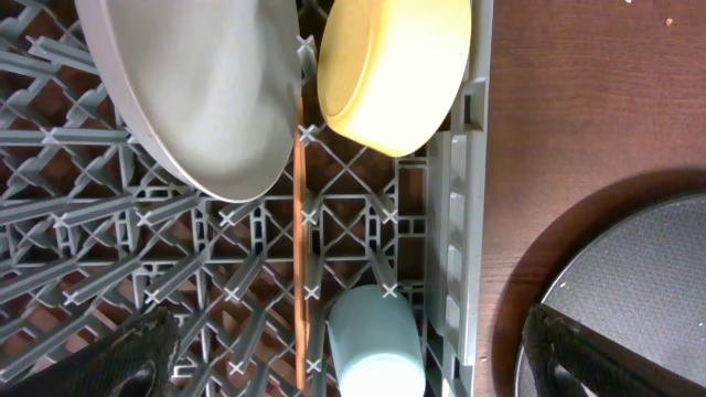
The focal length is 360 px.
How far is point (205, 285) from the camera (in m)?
0.32
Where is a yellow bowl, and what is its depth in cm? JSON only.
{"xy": [393, 72], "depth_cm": 18.3}
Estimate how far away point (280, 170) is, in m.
0.24
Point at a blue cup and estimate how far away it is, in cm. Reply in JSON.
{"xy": [375, 342], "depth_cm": 23.9}
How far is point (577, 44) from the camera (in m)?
0.32
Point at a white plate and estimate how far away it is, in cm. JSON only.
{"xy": [210, 99], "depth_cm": 19.5}
